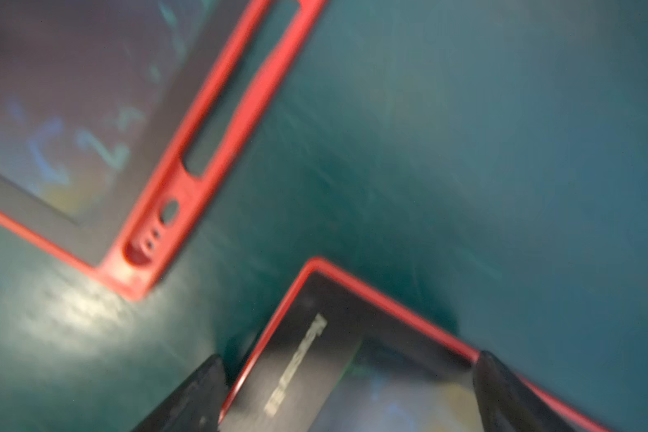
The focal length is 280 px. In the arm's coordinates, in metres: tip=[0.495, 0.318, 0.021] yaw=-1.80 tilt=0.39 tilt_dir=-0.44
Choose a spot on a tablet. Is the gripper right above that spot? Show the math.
Tablet: at (290, 370)
Spot straight below the gripper: (346, 374)
Error right in the picture ≈ -0.018 m
Error up in the picture ≈ 0.003 m
Picture right, in the arm's axes = (cos(yaw), sin(yaw)) = (cos(-1.80), sin(-1.80)) = (-0.227, -0.974)
Picture up, in the arm's axes = (-sin(yaw), cos(yaw)) = (0.974, -0.227)
Move = error right × picture right + error up × picture up = -0.018 × (-0.227, -0.974) + 0.003 × (0.974, -0.227) = (0.007, 0.017) m
Goal = tip + move = (0.495, 0.318) + (0.007, 0.017) = (0.502, 0.335) m
Distance to move = √(0.007² + 0.017²) = 0.018 m
Lined up (within 0.02 m)? 0.018 < 0.02, so yes
